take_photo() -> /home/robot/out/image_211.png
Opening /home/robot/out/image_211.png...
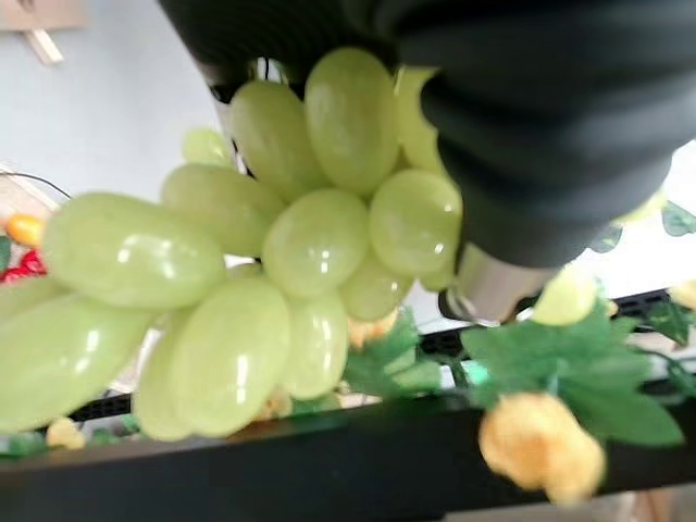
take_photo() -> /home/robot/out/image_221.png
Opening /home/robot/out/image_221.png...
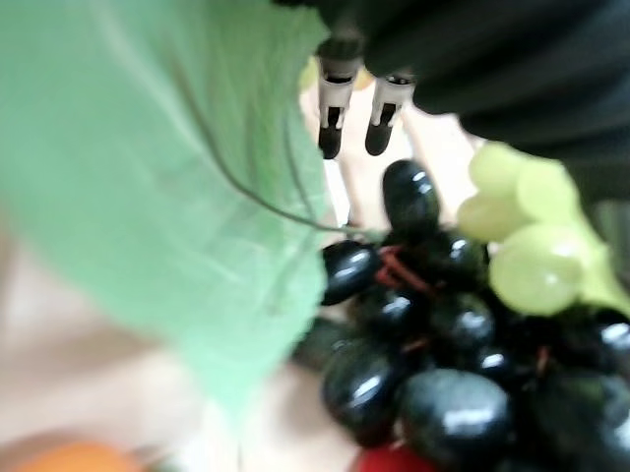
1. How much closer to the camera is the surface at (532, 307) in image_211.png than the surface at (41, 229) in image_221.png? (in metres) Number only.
0.028
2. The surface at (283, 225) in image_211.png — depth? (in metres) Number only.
0.083
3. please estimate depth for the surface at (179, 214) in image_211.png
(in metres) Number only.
0.080
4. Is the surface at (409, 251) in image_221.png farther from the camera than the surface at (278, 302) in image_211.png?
yes
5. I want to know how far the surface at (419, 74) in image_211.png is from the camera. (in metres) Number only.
0.077
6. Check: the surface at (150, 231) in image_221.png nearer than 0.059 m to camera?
no
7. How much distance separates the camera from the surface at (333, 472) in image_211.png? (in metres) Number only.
0.136
